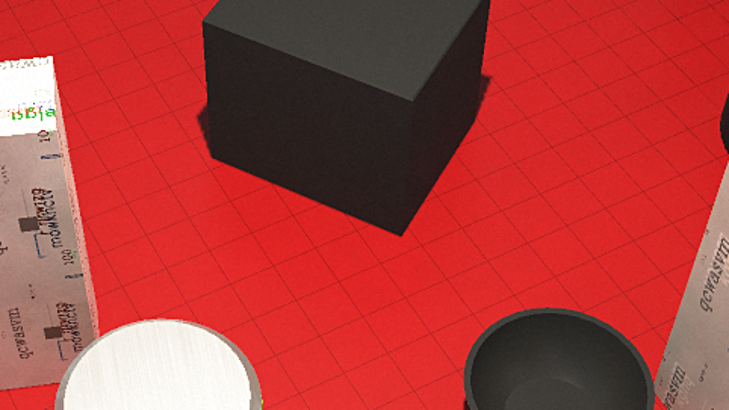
> Find the distance between pixel column 357, row 208 and the camera.
[a] 710 mm
[b] 435 mm
[c] 1890 mm
[d] 1159 mm
[a] 710 mm
> Find the distance between pixel column 89, row 339 and the camera.
[a] 6384 mm
[b] 630 mm
[c] 1363 mm
[d] 2950 mm
[b] 630 mm
> Find the distance between pixel column 428, row 170 and the camera.
[a] 710 mm
[b] 339 mm
[c] 490 mm
[d] 234 mm
[a] 710 mm
> Find the distance between pixel column 642, row 247 and the camera.
[a] 1676 mm
[b] 712 mm
[c] 1093 mm
[d] 464 mm
[b] 712 mm
